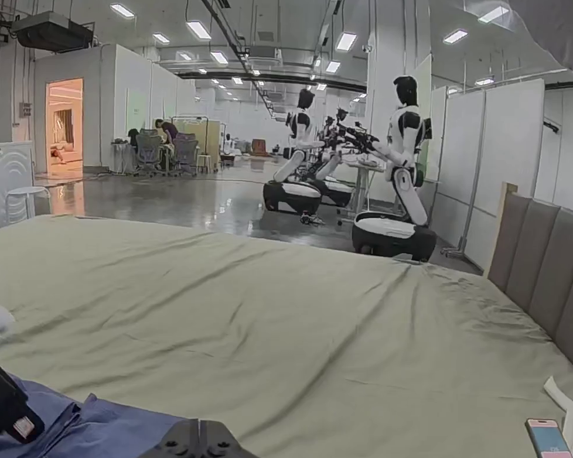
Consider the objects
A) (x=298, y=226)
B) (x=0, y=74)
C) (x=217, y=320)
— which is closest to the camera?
(x=217, y=320)

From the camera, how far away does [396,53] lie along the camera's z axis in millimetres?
5786

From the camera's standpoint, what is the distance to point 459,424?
42.5cm

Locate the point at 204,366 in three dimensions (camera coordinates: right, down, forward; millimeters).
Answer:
(-119, 210, 466)

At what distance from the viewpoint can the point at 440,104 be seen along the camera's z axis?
424.7 centimetres

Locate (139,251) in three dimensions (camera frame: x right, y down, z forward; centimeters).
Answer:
(-43.5, 6.1, 92.3)

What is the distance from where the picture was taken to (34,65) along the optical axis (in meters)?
6.086

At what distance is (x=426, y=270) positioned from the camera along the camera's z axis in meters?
1.178

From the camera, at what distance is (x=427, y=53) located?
566.9 cm

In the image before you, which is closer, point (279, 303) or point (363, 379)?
point (363, 379)

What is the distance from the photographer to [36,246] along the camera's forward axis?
0.856 m

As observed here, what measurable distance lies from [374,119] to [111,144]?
5652 mm

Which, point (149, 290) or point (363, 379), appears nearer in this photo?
point (363, 379)

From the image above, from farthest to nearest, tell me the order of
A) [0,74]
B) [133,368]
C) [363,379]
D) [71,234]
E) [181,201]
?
1. [0,74]
2. [181,201]
3. [71,234]
4. [363,379]
5. [133,368]

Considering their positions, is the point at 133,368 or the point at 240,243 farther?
the point at 240,243

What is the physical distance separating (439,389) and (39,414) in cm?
61.3

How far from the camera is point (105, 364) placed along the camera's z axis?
41.3 cm

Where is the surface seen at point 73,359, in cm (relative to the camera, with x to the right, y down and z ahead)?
(-31.8, 19.4, 40.4)

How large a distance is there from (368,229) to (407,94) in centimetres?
119.3

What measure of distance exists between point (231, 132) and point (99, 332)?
829.9cm

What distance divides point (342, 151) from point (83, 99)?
5.967m

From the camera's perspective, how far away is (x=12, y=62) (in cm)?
535.0

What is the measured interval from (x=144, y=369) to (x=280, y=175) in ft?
13.121
